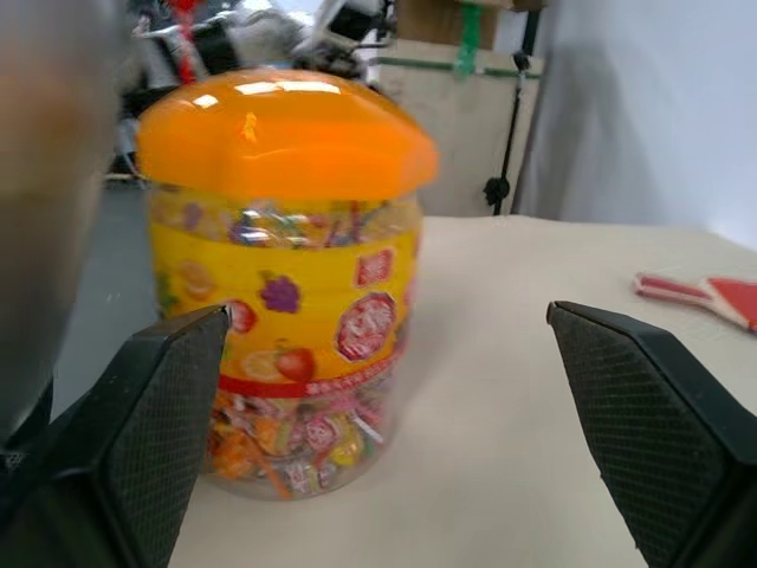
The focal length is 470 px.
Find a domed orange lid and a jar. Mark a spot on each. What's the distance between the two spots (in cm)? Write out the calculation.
Domed orange lid: pixel (261, 133), depth ≈ 17.5 cm
Jar: pixel (282, 172), depth ≈ 17.3 cm
Offset in the image plane ≈ 1.7 cm
Depth offset = 17.5 − 17.3 = 0.2 cm
Distance = √(offset in the image plane² + depth offset²) = √(1.7² + 0.2²) = 1.7 cm
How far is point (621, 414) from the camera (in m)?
0.07
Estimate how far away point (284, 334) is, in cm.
20.0
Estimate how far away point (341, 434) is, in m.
0.25
